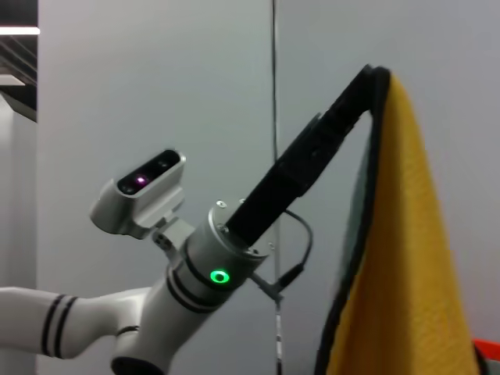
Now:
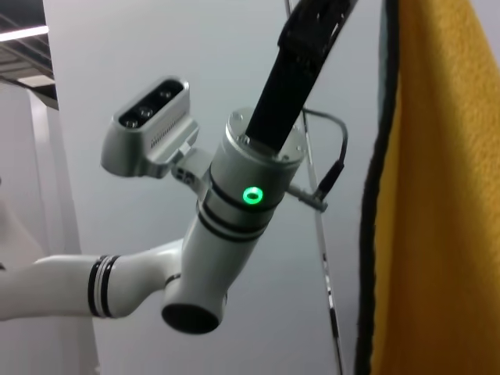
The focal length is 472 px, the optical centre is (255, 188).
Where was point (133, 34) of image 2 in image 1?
[123, 71]
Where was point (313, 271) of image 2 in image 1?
[266, 321]
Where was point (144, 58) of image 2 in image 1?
[132, 95]
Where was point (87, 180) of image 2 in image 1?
[56, 204]
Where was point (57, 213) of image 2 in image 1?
[7, 221]
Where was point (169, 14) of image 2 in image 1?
[161, 58]
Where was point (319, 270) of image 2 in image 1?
[271, 321]
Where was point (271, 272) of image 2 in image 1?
[225, 317]
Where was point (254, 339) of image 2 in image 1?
out of view
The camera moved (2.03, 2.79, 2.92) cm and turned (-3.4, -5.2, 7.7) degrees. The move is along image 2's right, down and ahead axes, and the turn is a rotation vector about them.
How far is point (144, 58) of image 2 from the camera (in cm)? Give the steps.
Same point in image 1: (132, 95)
Lens distortion: small
With the camera's turn undone = (132, 95) rotated by (3.4, 5.2, -7.7) degrees = (162, 82)
Shift in y = 82 - 58 = 24 px
Pixels from centre = 82 - 188 = -106 px
Depth = (focal length * move down - pixels from centre * move ahead) / shift = (472 * 2.79 - (-106) * 2.92) / 24 = (1316.88 - (-309.52)) / 24 = 1626.4 / 24 = 67.8 cm
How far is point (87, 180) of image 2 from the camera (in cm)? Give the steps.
Same point in image 1: (56, 204)
Lens distortion: small
With the camera's turn undone = (56, 204) rotated by (3.4, 5.2, -7.7) degrees = (107, 199)
Shift in x = 107 - 87 = 20 px
Pixels from centre = 107 - 255 = -148 px
Depth = (focal length * move right - pixels from centre * move ahead) / shift = (472 * 2.03 - (-148) * 2.92) / 20 = (958.16 - (-432.16)) / 20 = 1390.32 / 20 = 69.5 cm
